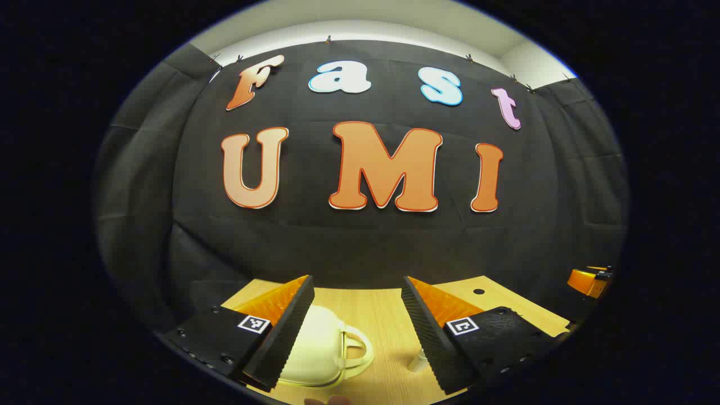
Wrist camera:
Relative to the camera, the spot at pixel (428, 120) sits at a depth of 50 cm.
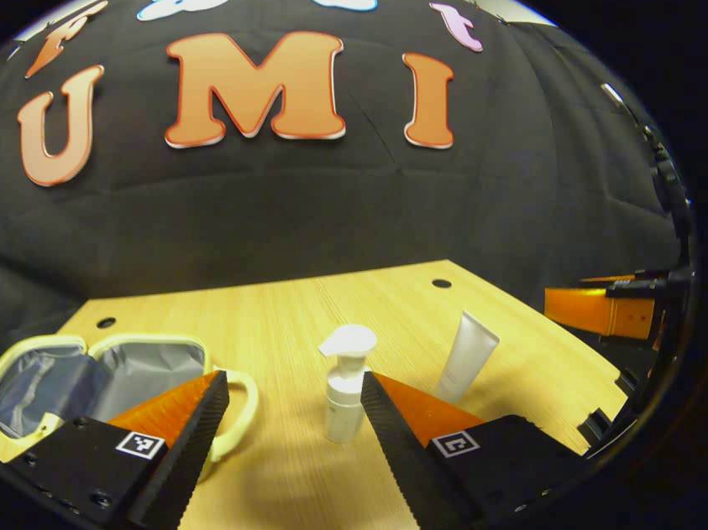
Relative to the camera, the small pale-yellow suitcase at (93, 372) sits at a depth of 23 cm.
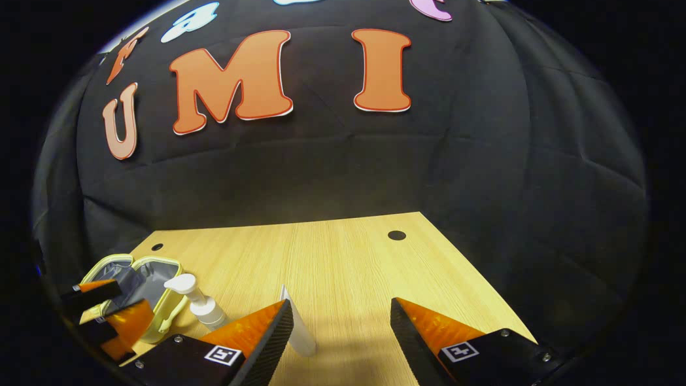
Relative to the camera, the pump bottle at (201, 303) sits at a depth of 18 cm.
